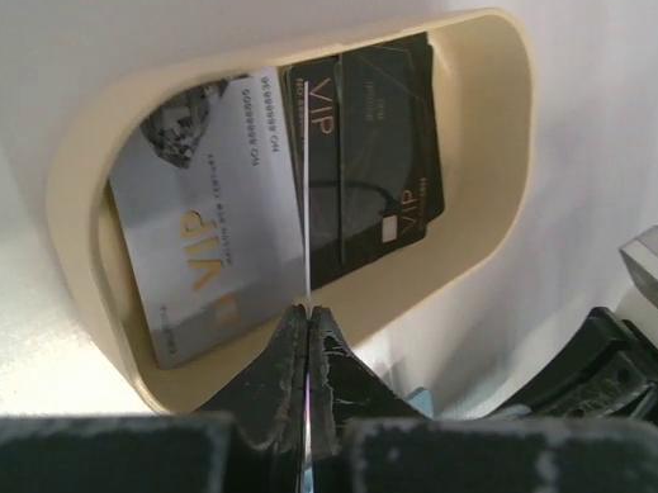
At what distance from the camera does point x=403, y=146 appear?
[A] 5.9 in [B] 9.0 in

B

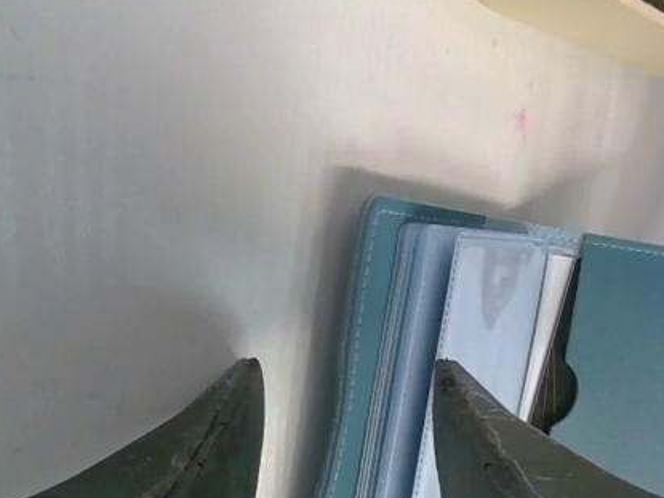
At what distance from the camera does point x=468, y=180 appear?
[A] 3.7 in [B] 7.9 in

B

